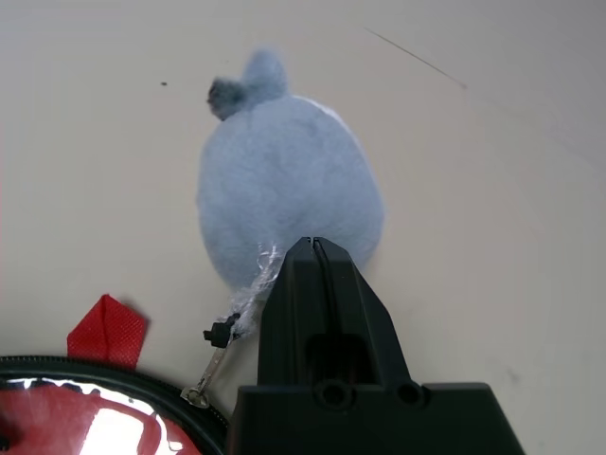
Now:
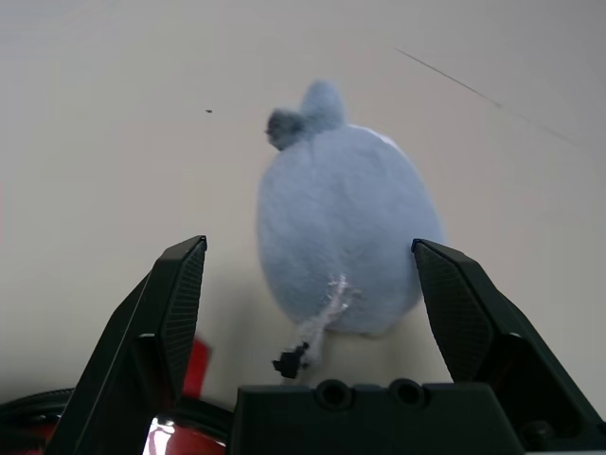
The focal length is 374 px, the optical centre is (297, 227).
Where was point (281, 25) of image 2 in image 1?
out of view
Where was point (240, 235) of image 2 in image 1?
[184, 211]
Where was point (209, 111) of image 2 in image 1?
[159, 87]
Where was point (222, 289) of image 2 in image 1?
[162, 263]
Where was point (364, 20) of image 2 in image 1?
out of view
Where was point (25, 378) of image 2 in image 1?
out of view
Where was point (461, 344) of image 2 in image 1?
on the gripper
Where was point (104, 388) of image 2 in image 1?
on the gripper
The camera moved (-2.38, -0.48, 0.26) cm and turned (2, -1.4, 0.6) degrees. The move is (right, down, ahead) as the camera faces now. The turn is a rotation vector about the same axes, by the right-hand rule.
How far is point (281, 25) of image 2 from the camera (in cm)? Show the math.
Match in image 1: out of view, so can't triangulate
Estimated depth ≈ 25.1 cm
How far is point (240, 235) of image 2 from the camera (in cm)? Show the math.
Match in image 1: (184, 211)
Lens distortion: small
Corrected for the turn = (184, 211) rotated by (-2, 1.4, -0.6) degrees = (194, 225)
Shift in x = 194 - 240 = -46 px
Pixels from centre = 194 - 297 = -103 px
Depth = (focal length × move right - pixels from centre × move ahead) / shift = (374 × (-2.38) - (-103) × 0.26) / (-46) = (-890.12 - (-26.78)) / (-46) = -863.34 / (-46) = 18.8 cm
